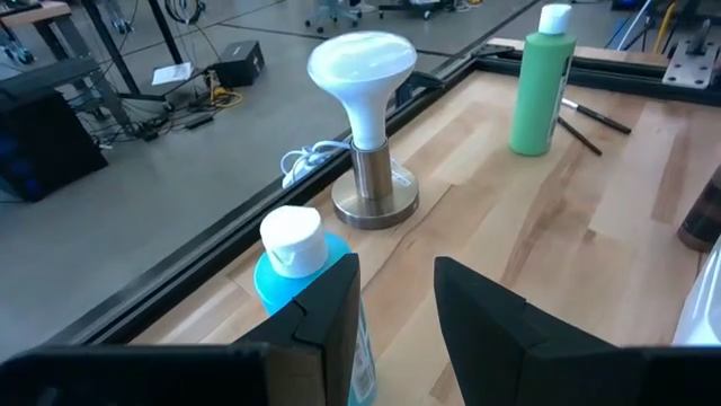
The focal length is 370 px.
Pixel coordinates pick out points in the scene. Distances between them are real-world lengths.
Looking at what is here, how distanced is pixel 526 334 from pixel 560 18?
15.80 inches

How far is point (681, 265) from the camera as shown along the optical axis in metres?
0.308

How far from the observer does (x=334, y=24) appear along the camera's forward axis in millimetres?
3912

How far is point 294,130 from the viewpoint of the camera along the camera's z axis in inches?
90.07

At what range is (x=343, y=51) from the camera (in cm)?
30.7

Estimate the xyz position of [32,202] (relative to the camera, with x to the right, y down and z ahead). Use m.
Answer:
(-1.854, -0.021, 2.017)

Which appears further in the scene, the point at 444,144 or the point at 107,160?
the point at 107,160

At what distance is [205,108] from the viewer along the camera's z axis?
2678mm

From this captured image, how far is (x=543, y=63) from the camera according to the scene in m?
0.379

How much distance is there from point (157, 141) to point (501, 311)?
9.001 ft

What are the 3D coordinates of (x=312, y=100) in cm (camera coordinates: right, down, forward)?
(-36.2, -74.5, 258.2)

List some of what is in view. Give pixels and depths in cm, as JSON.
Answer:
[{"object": "teal bottle", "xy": [291, 258], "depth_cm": 15.6}]

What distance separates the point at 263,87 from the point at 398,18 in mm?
1799

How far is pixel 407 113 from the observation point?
0.546 metres

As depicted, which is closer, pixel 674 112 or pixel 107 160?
pixel 674 112

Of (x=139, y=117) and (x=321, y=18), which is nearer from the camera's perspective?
(x=139, y=117)

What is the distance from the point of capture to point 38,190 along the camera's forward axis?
6.591ft

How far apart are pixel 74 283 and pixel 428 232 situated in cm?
175.6
